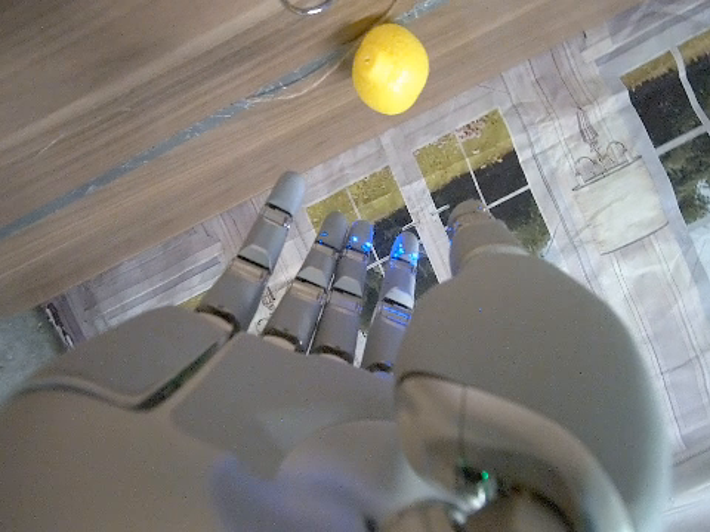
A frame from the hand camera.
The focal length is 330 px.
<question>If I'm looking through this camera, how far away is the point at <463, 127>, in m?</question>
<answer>0.526 m</answer>
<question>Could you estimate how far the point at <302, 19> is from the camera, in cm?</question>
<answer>21.3 cm</answer>
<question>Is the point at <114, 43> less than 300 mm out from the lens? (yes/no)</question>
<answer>Yes</answer>
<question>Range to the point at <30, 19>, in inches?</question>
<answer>5.9 in</answer>
